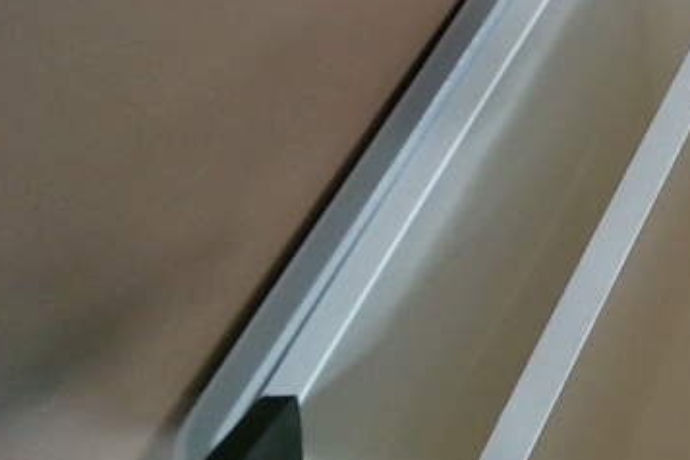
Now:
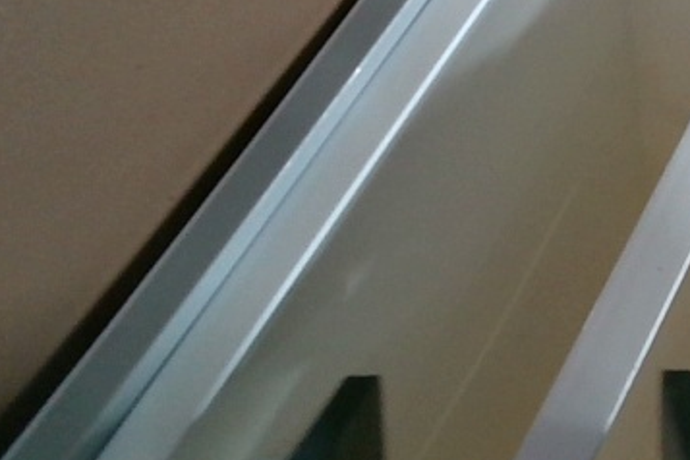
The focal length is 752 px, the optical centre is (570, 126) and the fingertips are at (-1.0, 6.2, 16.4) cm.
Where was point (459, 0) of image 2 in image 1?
[525, 9]
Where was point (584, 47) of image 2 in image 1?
[609, 21]
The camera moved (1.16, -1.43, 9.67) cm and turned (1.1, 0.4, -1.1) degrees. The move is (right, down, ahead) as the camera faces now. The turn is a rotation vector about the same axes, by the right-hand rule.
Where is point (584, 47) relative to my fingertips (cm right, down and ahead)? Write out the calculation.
In image 1: (609, 21)
Lens distortion: small
Corrected for the turn = (609, 21) rotated by (-1.1, -0.4, 1.1) degrees = (606, 36)
Disparity in x = 606 - 584 = 22 px
Pixels from centre = 606 - 570 = 36 px
Depth = (focal length · move right - pixels from centre · move ahead) / disparity = (752 · 1.16 - 36 · 9.67) / 22 = (872.32 - 348.12) / 22 = 524.2 / 22 = 23.8 cm
Right of the camera = (x - centre x) · depth / focal length = (584 - 570) · 23.8 / 752 = 0.4 cm
Down from the camera = (y - centre y) · depth / focal length = (47 - 126) · 23.8 / 752 = -2.5 cm
From the fingertips = (right, down, depth) - fingertips = (0.4, -2.5, 23.8) - (-1.0, 6.2, 16.4) = (1.4, -8.7, 7.4) cm
If I closed now, would that point be between the fingertips? no
